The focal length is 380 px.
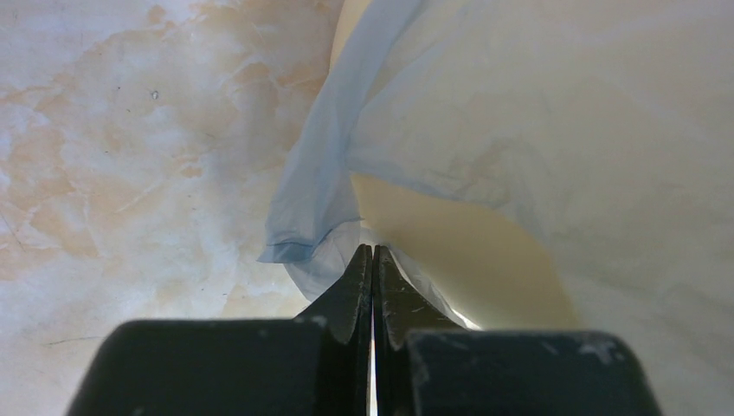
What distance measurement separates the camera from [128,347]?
0.107ft

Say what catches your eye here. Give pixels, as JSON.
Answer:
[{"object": "bin wall", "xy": [450, 251]}]

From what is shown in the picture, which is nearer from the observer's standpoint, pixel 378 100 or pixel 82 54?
pixel 82 54

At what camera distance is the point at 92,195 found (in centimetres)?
12.7

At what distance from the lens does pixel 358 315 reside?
84 mm

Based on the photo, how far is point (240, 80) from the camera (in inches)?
5.74

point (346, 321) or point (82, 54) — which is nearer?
point (346, 321)

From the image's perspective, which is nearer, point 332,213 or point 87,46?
point 87,46

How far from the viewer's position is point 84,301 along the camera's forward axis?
13.2 centimetres

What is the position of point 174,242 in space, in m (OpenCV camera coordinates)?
(-0.078, 0.013, 0.145)

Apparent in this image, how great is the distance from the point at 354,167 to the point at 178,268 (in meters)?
0.09

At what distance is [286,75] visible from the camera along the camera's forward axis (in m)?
0.16

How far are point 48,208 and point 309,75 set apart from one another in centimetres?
10.6

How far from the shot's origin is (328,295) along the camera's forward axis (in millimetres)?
96

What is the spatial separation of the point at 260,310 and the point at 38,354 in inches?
3.07

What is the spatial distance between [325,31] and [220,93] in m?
0.05

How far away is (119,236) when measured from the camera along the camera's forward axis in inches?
5.28

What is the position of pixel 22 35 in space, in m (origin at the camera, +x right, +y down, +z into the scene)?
(-0.103, -0.051, 0.108)
